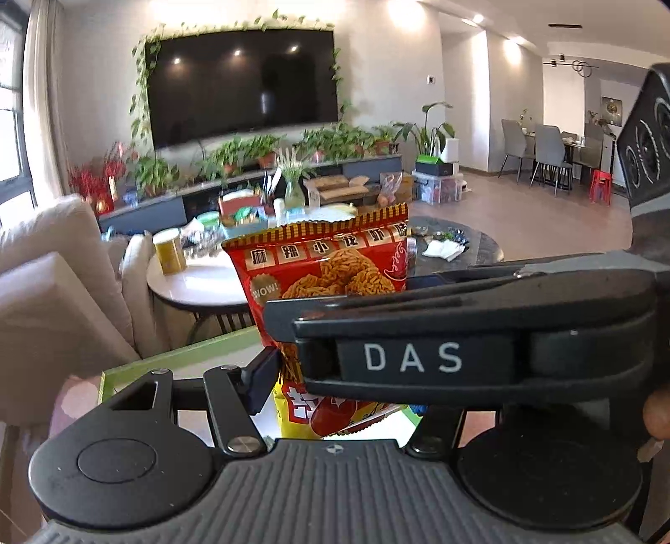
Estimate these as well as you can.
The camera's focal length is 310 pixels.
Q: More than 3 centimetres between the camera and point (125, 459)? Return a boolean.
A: true
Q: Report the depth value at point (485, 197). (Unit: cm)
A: Around 298.1 centimetres.
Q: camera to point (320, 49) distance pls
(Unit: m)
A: Maybe 2.132 metres.
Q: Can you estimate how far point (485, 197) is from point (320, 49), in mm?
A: Straight line: 2191 millimetres.
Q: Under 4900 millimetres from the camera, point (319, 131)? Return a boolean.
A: true
